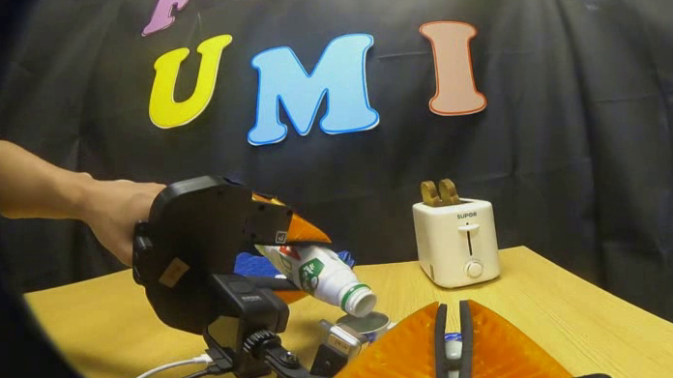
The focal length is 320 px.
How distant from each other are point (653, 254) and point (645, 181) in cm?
16.6

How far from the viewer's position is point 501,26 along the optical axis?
0.694 meters

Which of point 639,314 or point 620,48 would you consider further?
point 620,48

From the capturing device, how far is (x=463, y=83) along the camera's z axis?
2.340 feet

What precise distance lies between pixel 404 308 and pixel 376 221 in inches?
13.36

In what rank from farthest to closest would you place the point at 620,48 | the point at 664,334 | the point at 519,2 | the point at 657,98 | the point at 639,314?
1. the point at 519,2
2. the point at 620,48
3. the point at 657,98
4. the point at 639,314
5. the point at 664,334

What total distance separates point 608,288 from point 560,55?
2.223ft

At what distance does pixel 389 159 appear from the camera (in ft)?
2.423

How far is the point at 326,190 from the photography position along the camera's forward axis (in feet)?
2.532

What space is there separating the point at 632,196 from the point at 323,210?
702 mm

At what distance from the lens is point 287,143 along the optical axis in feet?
2.599

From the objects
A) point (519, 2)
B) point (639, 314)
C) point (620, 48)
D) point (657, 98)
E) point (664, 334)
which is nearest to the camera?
point (664, 334)

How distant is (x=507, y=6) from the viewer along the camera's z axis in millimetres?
687

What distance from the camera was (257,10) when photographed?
0.891m

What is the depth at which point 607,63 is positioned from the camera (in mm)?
421

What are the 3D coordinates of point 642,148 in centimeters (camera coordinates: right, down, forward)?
(55.4, -8.1, 35.5)

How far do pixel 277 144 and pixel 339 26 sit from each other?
0.429 metres

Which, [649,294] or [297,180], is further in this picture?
[297,180]

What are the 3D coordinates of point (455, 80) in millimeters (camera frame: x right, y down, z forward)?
(298, -326, 717)

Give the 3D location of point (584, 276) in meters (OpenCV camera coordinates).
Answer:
(0.525, 0.240, 0.495)

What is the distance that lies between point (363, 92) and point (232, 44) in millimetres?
508

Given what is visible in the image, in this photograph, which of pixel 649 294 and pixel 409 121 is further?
pixel 409 121

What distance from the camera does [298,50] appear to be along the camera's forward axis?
81.8 cm
